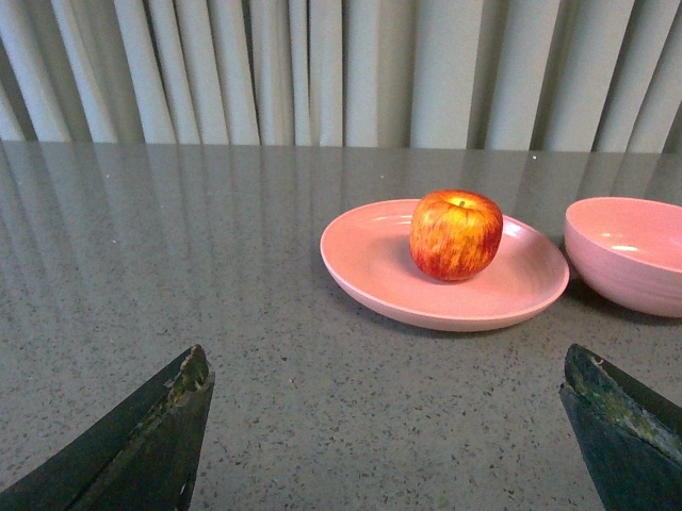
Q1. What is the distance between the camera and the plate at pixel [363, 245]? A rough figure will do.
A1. 381 mm.

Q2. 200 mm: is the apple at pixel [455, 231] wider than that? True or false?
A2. False.

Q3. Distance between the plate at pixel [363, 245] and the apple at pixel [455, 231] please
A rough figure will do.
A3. 102 mm.

